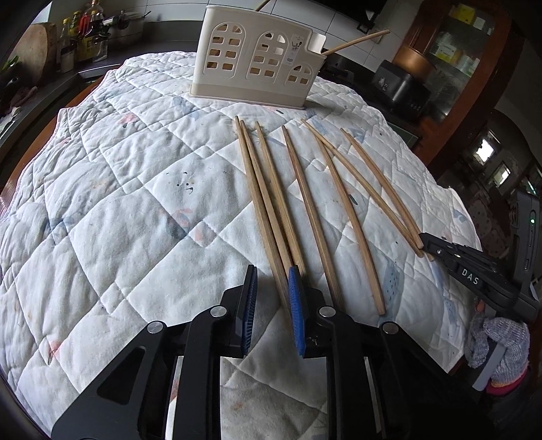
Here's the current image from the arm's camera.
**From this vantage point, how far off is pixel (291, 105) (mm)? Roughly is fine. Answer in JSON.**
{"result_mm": 314}

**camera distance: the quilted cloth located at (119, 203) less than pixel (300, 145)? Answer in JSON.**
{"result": true}

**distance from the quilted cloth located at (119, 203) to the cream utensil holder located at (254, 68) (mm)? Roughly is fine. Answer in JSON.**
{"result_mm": 248}

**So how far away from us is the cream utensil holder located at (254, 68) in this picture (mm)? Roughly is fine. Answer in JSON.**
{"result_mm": 239}

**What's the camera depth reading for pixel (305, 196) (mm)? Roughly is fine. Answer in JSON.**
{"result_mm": 186}

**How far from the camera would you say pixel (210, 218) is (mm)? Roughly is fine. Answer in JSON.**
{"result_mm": 148}

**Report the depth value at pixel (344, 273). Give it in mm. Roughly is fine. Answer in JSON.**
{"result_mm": 153}

